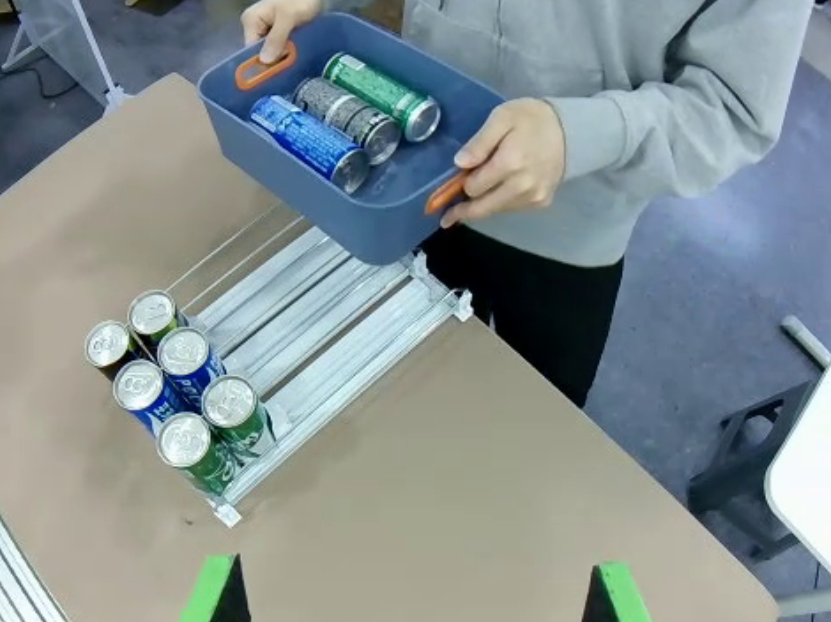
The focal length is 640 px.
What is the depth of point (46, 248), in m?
0.79
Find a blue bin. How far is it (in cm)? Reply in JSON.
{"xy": [393, 212], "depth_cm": 50.0}
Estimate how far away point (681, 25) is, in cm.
49.3
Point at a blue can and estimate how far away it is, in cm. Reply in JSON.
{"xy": [303, 135], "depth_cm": 55.4}
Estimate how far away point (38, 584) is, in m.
0.76
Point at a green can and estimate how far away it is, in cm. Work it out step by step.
Location: (191, 451)
Opposite edges: (183, 472), (213, 434)
Apparent size = sqrt((213 - 183)^2 + (472 - 434)^2) = 48 px
Actual size ≈ 4.4 cm
Depth = focal length * actual size / apparent size = 640 * 4.4 / 48 = 58.7 cm
